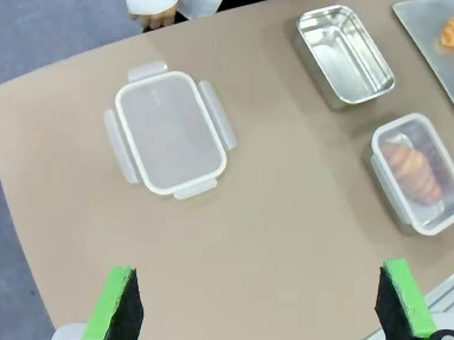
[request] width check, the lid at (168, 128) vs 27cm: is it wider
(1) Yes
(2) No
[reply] (2) No
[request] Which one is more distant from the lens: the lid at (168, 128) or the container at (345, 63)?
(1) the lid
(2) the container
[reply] (2) the container
